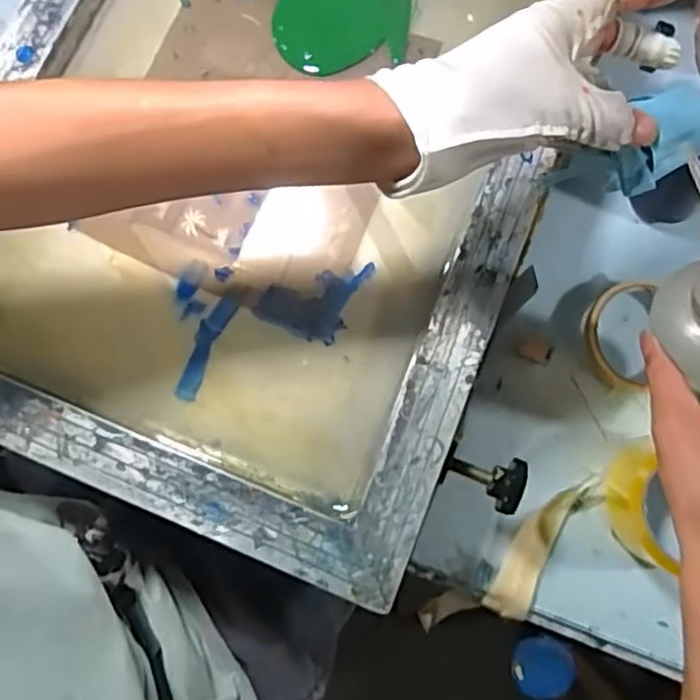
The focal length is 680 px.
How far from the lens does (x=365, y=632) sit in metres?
1.367

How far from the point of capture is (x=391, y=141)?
11.97 inches

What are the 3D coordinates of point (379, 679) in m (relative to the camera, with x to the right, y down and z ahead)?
(0.058, 0.602, 1.324)

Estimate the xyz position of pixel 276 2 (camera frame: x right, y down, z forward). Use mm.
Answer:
(-57, -270, 502)

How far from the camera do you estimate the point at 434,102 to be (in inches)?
11.66

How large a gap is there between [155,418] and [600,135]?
0.323 metres

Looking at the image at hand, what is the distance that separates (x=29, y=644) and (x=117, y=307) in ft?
0.702

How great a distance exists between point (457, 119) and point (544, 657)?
447 mm

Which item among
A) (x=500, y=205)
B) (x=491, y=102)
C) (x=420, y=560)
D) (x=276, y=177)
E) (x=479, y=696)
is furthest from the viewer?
(x=479, y=696)

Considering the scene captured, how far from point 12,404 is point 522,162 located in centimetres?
36.7

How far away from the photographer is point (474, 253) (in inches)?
17.23

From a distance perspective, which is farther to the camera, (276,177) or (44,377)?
(44,377)

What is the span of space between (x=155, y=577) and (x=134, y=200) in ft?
1.054

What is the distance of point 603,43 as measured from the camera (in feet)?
1.143

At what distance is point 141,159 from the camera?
316 mm

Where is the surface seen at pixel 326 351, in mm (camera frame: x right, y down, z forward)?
(-15, -1, 464)

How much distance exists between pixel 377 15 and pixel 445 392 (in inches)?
11.56

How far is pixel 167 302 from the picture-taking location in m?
0.475

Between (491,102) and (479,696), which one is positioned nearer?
(491,102)

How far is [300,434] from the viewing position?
0.460 meters

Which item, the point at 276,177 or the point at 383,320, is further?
the point at 383,320

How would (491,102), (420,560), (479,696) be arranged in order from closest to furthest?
(491,102) < (420,560) < (479,696)

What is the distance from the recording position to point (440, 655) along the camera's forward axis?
1307mm
